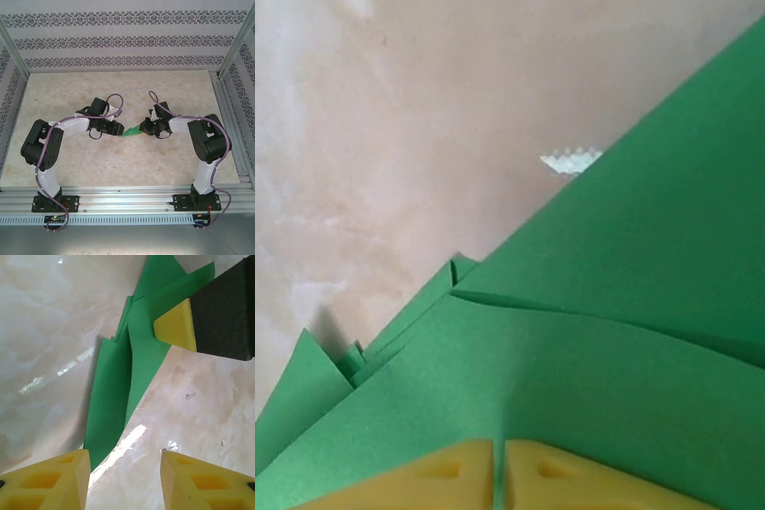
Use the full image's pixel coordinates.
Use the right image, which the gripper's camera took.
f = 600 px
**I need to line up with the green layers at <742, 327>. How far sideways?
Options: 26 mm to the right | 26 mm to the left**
26 mm to the right

